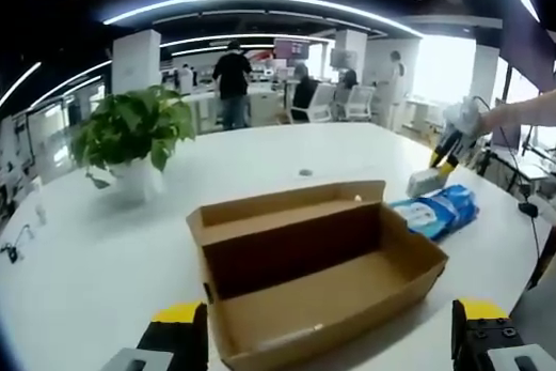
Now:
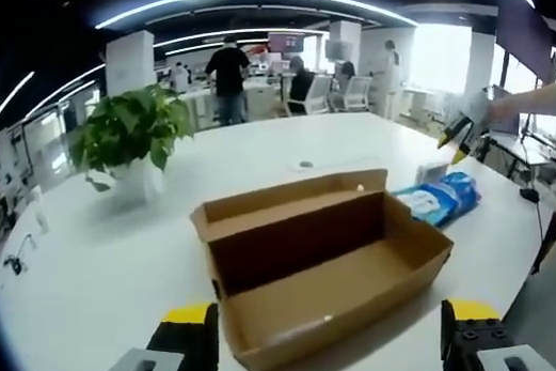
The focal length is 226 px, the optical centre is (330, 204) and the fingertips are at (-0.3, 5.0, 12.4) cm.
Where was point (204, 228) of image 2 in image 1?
[199, 231]
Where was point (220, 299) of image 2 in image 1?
[212, 303]
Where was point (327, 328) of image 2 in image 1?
[317, 337]
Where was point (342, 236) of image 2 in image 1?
[337, 246]
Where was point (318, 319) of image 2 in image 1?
[308, 327]
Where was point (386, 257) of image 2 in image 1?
[382, 268]
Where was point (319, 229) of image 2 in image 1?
[315, 238]
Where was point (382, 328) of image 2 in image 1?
[374, 339]
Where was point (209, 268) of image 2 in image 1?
[202, 272]
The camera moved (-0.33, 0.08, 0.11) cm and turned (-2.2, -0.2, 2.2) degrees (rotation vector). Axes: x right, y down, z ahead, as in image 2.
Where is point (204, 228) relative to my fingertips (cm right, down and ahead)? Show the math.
In image 1: (199, 231)
Lens distortion: too large to triangulate
Depth by eye ≈ 29.9 cm
Right of the camera ≈ -18.9 cm
Down from the camera ≈ 3.6 cm
From the fingertips = (right, down, depth) - fingertips = (-18.9, 3.6, 29.9) - (-0.3, 5.0, 12.4) = (-18.6, -1.4, 17.5) cm
Would the fingertips close on that exact spot? no
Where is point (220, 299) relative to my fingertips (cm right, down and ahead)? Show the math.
In image 1: (212, 303)
Lens distortion: too large to triangulate
Depth by eye ≈ 20.0 cm
Right of the camera ≈ -11.5 cm
Down from the camera ≈ 9.9 cm
From the fingertips = (right, down, depth) - fingertips = (-11.5, 9.9, 20.0) - (-0.3, 5.0, 12.4) = (-11.2, 4.9, 7.6) cm
Would the fingertips close on that exact spot? no
